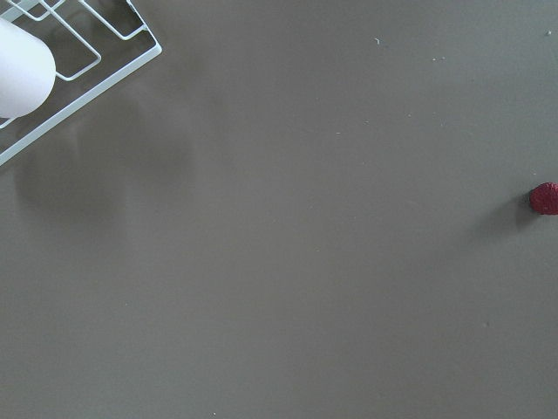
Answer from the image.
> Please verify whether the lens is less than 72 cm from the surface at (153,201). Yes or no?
Yes.
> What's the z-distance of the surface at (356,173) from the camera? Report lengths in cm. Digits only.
40.8
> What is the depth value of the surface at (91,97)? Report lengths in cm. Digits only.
42.1
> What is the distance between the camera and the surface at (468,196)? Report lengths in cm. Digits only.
40.1
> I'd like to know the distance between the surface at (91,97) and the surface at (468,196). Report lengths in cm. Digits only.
39.7
